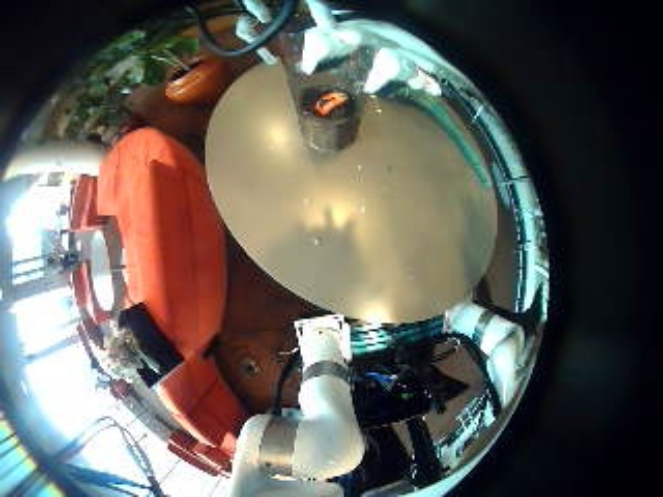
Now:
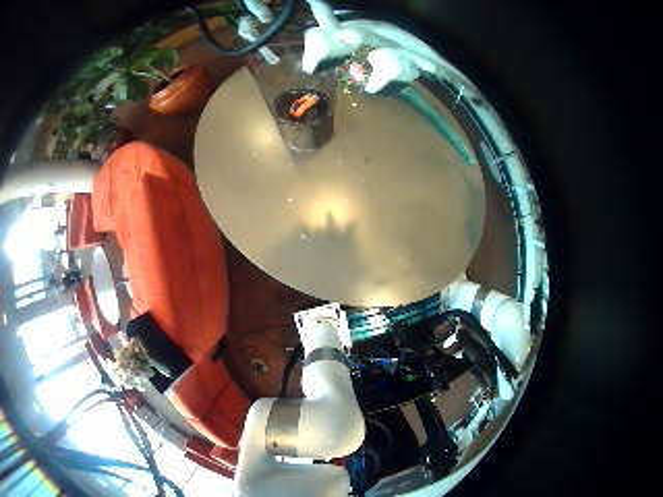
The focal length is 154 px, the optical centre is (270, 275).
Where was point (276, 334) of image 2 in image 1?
[271, 337]
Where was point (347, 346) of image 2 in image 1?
[346, 359]
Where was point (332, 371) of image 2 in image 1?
[332, 387]
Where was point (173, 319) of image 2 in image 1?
[167, 313]
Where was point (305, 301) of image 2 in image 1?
[304, 307]
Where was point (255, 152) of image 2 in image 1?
[272, 146]
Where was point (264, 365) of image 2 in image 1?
[256, 366]
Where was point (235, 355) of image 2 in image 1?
[227, 354]
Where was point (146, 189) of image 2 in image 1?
[152, 176]
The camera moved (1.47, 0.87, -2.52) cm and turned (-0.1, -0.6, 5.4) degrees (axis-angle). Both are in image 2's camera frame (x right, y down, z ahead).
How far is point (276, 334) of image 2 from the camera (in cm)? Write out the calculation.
In image 1: (271, 337)
Lens distortion: small
With the camera's turn undone = (271, 337) rotated by (0.1, 0.6, -5.4) degrees = (278, 336)
Parallax in x = 278 - 276 = 2 px, too small to triangulate
Depth by eye ≈ 116.6 cm
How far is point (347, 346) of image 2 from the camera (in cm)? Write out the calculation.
In image 1: (346, 359)
Lens distortion: too large to triangulate
Depth by eye ≈ 39.3 cm
